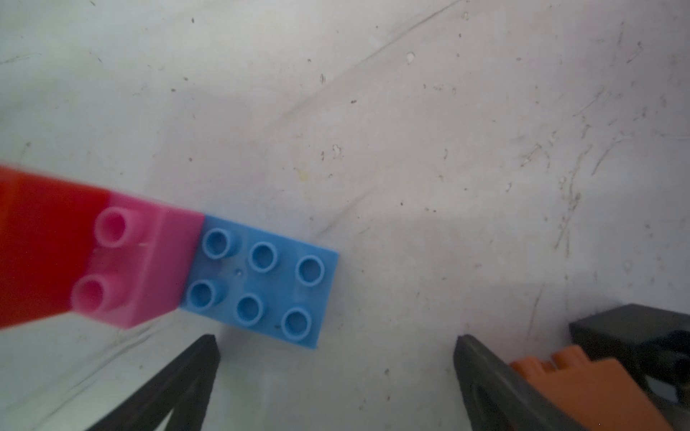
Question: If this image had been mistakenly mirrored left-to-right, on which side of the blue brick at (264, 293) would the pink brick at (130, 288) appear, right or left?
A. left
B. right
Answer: B

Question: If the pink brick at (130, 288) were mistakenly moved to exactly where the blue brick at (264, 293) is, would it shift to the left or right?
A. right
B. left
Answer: A

